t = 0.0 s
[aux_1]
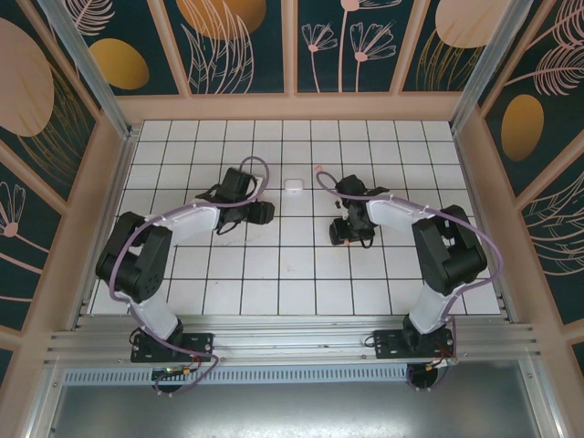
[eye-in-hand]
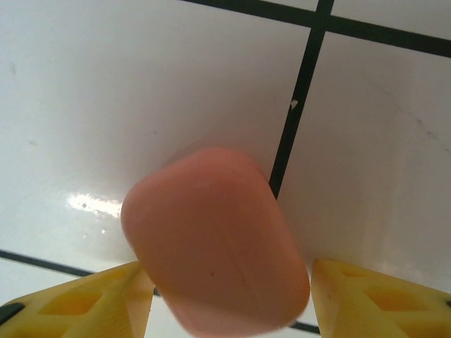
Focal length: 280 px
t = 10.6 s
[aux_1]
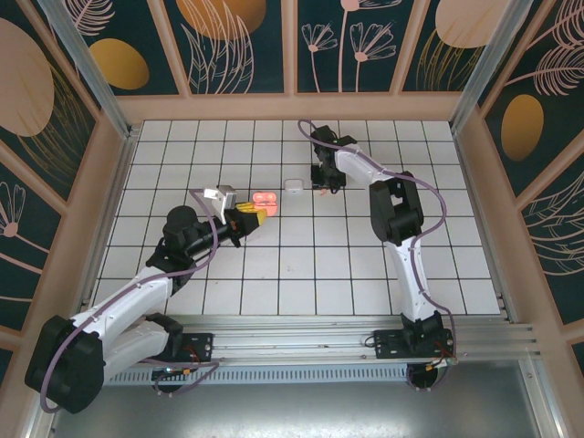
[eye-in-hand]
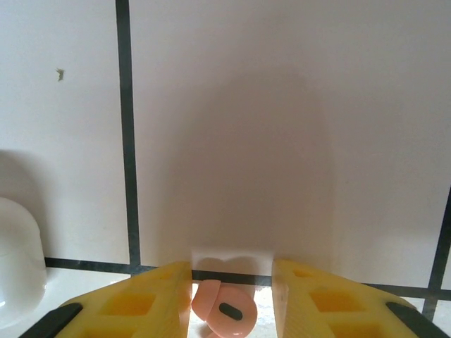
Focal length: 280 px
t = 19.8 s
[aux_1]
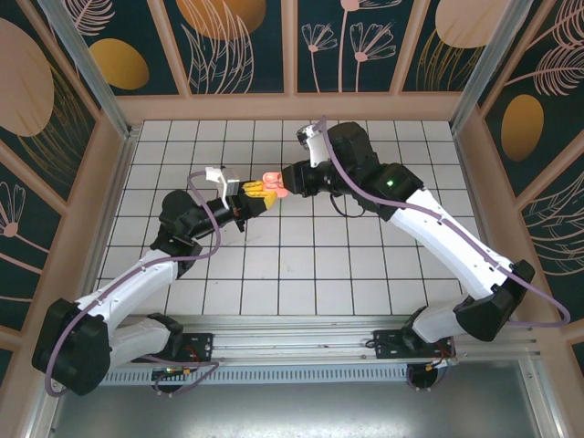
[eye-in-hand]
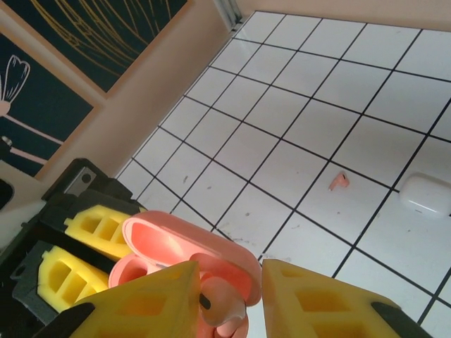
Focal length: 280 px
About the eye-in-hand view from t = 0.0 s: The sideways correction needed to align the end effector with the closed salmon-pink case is 0.5 centimetres left.
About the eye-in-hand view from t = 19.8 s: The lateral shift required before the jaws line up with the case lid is 2.0 centimetres left.
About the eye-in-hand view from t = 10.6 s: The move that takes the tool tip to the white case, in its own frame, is 6.7 centimetres left, 1.0 centimetres up and 0.5 centimetres back.
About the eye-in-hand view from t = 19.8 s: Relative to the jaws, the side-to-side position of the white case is 25.5 centimetres right.
